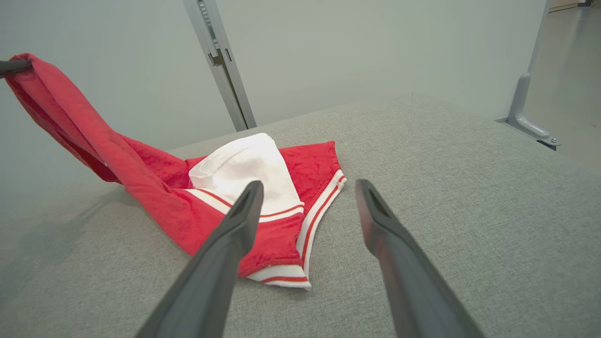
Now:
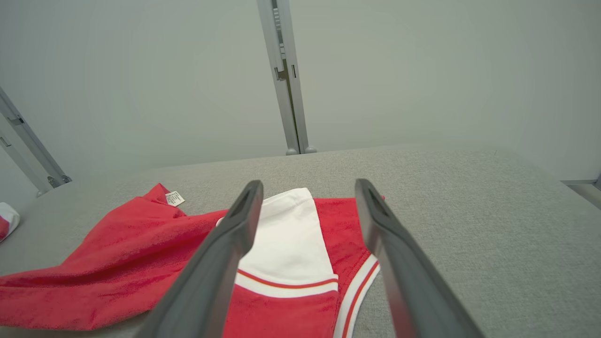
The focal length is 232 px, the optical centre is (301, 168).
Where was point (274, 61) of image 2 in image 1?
[207, 48]
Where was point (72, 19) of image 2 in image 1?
out of view
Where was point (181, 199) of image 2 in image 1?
hidden
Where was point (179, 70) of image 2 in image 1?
[107, 69]
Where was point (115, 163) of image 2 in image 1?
[52, 183]
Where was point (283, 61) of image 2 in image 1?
[217, 49]
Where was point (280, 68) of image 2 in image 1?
[214, 54]
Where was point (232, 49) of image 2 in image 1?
[161, 40]
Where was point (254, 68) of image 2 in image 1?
[188, 57]
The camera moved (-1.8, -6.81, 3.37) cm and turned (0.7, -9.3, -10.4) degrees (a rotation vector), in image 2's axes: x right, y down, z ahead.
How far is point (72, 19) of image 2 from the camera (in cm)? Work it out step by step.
Same point in image 1: out of view, so can't triangulate
Estimated depth ≈ 62.3 cm
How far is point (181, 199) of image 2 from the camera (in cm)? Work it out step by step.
Same point in image 1: hidden, so can't triangulate
Estimated depth ≈ 38.8 cm
